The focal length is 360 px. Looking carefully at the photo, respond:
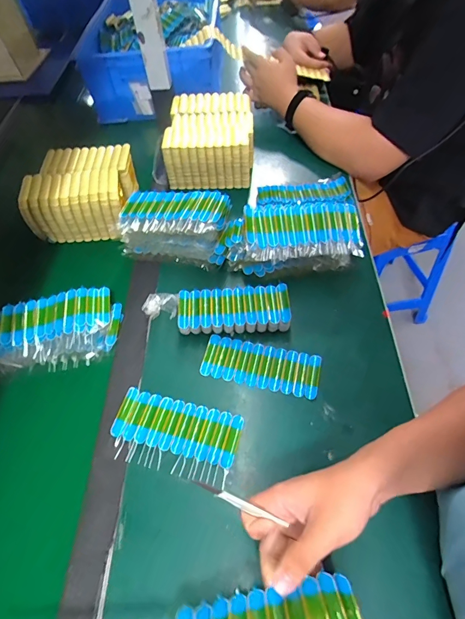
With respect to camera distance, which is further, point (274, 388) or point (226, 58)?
point (226, 58)

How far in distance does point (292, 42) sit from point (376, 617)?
1.075m

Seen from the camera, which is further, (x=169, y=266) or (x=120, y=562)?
(x=169, y=266)

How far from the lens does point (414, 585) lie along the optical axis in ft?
1.157

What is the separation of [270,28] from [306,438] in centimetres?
143.0

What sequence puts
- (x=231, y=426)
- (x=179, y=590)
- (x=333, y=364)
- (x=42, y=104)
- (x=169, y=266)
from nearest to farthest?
(x=179, y=590)
(x=231, y=426)
(x=333, y=364)
(x=169, y=266)
(x=42, y=104)

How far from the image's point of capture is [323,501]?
12.21 inches

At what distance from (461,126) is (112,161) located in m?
0.636

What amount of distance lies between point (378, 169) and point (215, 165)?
32.7 cm

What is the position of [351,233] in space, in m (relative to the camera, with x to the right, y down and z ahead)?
(0.175, -0.112, 0.536)

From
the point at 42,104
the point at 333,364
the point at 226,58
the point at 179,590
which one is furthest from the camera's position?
the point at 42,104

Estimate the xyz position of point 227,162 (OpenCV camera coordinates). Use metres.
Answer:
(-0.009, -0.269, 0.664)

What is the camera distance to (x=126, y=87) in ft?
2.649

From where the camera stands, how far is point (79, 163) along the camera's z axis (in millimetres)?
642

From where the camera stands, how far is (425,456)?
343mm

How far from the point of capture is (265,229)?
1.779ft

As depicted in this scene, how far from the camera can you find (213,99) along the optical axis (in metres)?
0.734

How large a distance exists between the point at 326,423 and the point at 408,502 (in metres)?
0.113

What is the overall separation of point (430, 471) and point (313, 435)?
12.8 cm

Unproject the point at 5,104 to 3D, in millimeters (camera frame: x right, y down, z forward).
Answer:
(-640, -577, 1026)

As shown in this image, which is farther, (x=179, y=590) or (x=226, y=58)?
(x=226, y=58)

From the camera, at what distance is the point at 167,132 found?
682 mm

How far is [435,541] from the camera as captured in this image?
0.364 m
